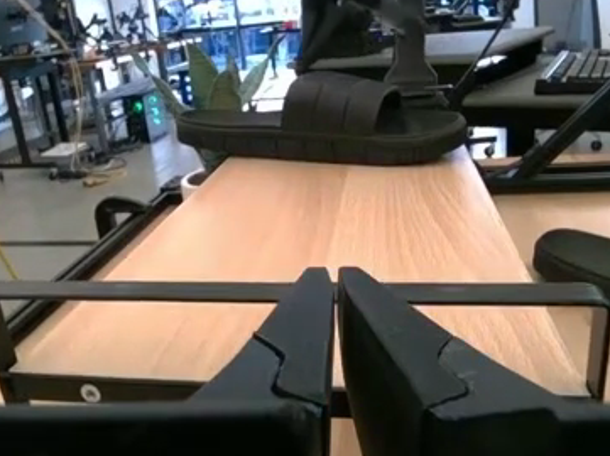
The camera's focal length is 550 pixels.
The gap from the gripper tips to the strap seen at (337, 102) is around 32 centimetres.
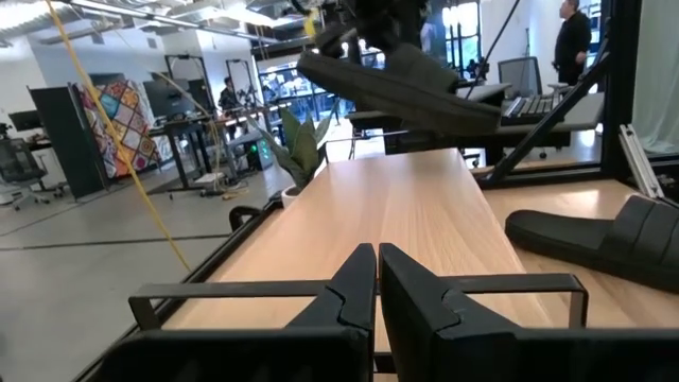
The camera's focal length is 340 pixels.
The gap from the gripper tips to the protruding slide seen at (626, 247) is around 41 centimetres.
